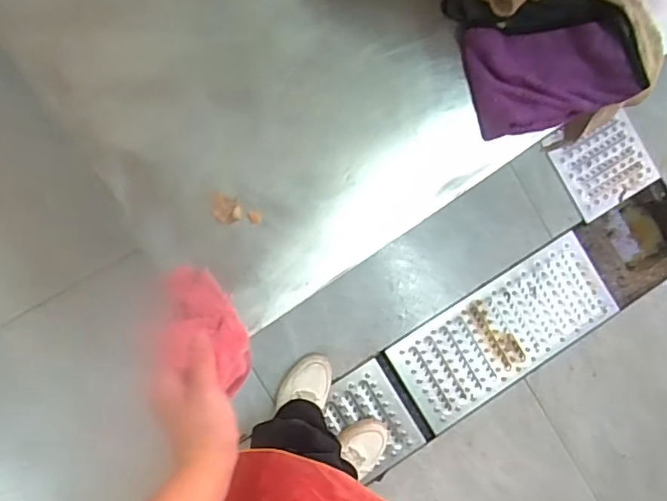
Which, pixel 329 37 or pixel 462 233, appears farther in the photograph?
pixel 462 233

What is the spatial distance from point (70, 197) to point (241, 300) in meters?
0.89

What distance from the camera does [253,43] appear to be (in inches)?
23.32

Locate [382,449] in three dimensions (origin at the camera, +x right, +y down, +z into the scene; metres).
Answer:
(0.119, 0.469, 1.322)

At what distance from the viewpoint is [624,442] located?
142.5 centimetres

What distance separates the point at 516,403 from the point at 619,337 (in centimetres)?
32.2

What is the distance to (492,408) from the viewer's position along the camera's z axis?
4.611 ft

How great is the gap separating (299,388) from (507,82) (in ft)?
2.93

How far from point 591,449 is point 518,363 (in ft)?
1.00

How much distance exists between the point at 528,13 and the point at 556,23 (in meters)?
0.03

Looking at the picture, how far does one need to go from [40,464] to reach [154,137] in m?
0.93

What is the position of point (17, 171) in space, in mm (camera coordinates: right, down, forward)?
(-663, -163, 1279)

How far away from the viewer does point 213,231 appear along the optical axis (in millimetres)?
569

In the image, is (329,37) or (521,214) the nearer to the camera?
(329,37)

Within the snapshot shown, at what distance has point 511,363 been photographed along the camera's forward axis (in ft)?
4.64

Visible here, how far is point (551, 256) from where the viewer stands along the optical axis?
4.708 ft

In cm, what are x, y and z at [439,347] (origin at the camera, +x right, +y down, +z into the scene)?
(26.6, 24.3, 140.0)

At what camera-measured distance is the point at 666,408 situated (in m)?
1.43

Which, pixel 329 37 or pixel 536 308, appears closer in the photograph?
pixel 329 37

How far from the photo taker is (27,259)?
1311mm

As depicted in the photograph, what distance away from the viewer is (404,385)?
1.38 metres
